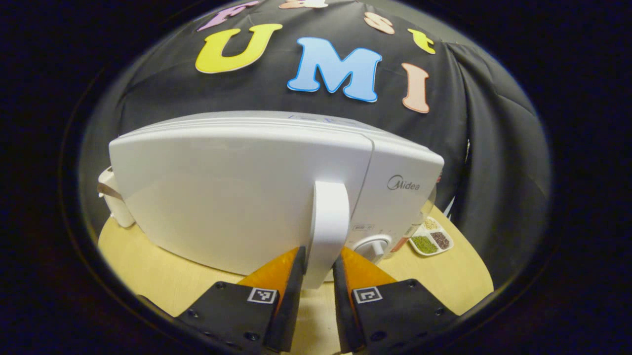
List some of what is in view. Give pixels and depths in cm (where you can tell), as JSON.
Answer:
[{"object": "microwave oven", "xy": [256, 192], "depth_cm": 10.3}, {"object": "control knob", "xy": [375, 244], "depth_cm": 13.5}, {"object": "vertical door handle", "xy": [329, 225], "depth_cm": 8.7}, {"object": "cream-coloured appliance", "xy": [115, 202]}, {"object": "light wooden table", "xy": [148, 276]}]

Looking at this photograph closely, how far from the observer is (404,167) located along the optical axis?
100 millimetres

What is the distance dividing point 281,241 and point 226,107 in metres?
0.586

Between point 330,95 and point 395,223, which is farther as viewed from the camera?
point 330,95

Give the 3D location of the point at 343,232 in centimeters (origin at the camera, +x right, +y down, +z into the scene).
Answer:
(1.6, 3.5, 8.9)

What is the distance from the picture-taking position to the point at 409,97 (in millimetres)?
542

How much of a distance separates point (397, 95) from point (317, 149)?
0.709 meters

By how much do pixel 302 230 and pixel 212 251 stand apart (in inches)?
5.31

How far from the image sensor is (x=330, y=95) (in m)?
0.518

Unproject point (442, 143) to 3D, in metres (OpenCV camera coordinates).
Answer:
(0.684, -0.239, 0.632)

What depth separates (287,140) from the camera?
8.7 centimetres

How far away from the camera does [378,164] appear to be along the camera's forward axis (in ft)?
0.321

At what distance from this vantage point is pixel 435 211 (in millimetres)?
464

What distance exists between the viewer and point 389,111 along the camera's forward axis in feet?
1.878

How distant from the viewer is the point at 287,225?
0.392ft

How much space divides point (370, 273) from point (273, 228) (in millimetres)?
84

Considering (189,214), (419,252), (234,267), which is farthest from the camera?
(419,252)

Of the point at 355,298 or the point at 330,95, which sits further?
the point at 330,95
